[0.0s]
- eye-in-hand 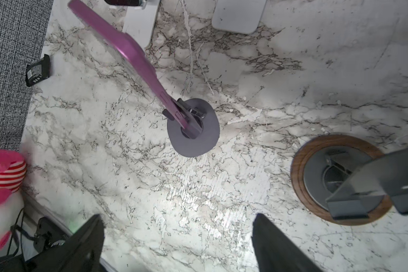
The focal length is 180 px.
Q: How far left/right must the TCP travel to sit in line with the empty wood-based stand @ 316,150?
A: 16.3 centimeters to the right.
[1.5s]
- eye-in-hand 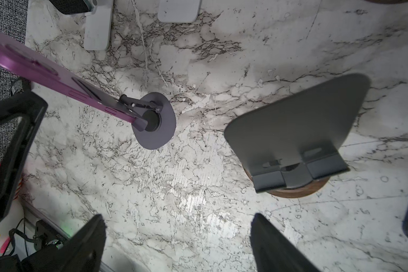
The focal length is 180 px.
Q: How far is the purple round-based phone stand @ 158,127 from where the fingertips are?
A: Roughly 20.0 centimeters.
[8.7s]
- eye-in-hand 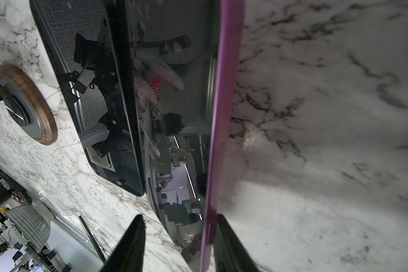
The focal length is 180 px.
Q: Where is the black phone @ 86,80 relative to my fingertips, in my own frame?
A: 6.2 centimeters to the left, 5.9 centimeters up, 5.7 centimeters forward.
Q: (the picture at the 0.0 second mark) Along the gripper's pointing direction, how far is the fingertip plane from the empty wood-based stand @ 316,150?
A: Roughly 11.6 centimeters.
